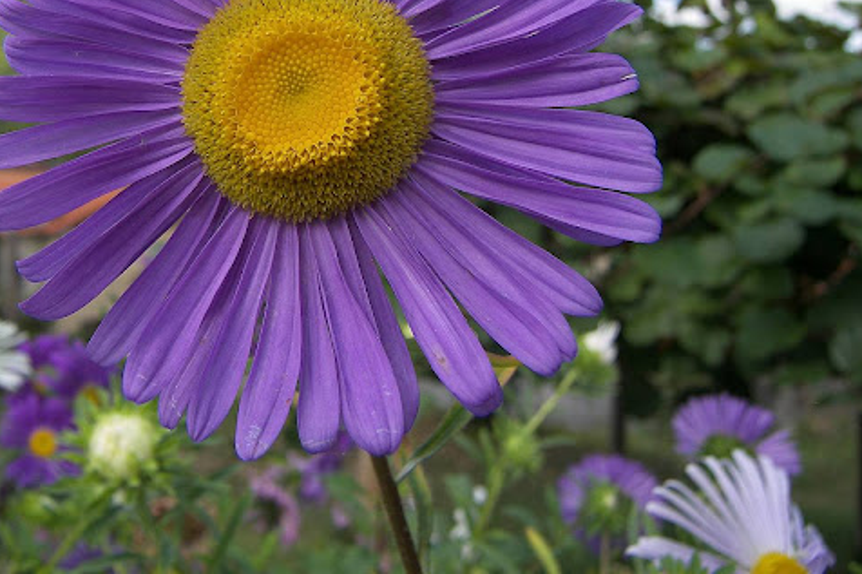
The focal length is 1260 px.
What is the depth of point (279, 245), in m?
0.149
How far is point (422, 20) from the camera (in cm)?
14.6
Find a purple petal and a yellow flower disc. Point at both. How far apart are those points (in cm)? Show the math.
Purple petal: pixel (556, 143), depth ≈ 13.8 cm
Yellow flower disc: pixel (306, 96), depth ≈ 14.9 cm
Difference across the image ≈ 2.8 cm
Depth difference = 14.9 - 13.8 = 1.1 cm
Total distance = √(difference across the image² + depth difference²) = √(2.8² + 1.1²) = 3.0 cm
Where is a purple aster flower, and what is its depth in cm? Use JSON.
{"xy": [314, 109], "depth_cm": 14.9}
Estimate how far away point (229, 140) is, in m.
0.149
